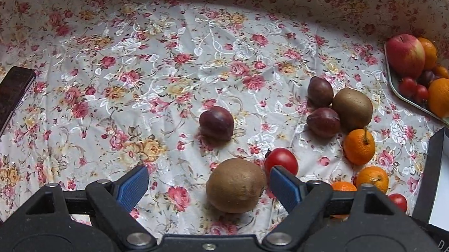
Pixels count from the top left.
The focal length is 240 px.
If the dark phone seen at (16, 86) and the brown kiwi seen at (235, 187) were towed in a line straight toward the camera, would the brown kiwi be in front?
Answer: yes
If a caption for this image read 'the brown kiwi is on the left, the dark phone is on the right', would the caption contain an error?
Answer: yes
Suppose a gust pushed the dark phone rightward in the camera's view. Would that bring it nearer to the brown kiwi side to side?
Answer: yes
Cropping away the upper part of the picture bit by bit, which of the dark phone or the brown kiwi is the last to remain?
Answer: the brown kiwi
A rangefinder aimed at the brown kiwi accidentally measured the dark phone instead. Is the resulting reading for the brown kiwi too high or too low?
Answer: too high
